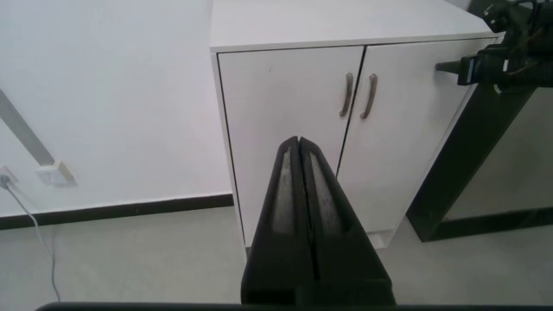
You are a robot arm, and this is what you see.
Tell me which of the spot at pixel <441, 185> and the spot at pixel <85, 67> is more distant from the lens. spot at pixel <441, 185>
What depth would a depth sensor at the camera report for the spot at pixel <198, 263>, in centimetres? 108.0
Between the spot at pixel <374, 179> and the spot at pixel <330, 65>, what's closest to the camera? spot at pixel <330, 65>
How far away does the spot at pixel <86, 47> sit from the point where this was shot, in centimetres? 73.4
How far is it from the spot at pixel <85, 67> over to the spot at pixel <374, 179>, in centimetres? 85.1
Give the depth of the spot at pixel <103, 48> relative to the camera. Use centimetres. 74.1
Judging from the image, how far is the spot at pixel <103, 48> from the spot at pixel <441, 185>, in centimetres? 112.6
